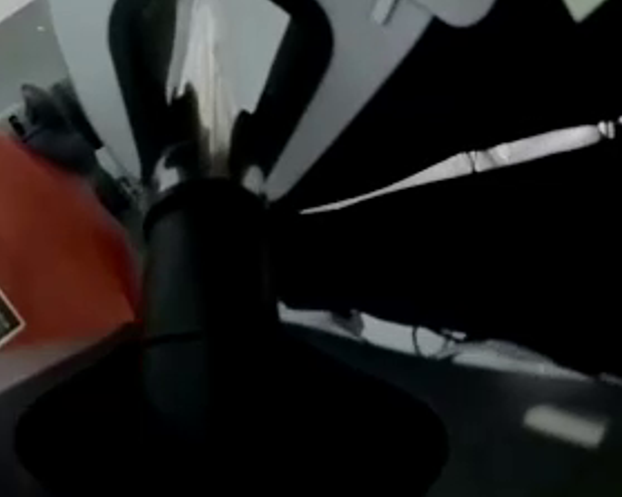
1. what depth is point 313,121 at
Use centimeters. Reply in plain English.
The distance between the lens and point 313,121 is 10.3 cm.
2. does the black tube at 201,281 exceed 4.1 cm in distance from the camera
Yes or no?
Yes.
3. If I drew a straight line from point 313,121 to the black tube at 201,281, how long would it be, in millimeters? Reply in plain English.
From point 313,121 to the black tube at 201,281 it is 61 mm.
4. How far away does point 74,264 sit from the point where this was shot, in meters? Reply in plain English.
The z-distance from the camera to point 74,264 is 0.131 m.
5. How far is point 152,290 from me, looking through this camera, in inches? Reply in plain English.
The z-distance from the camera to point 152,290 is 3.8 in.
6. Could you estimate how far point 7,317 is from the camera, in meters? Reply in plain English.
Relative to the camera, point 7,317 sits at a depth of 0.117 m.
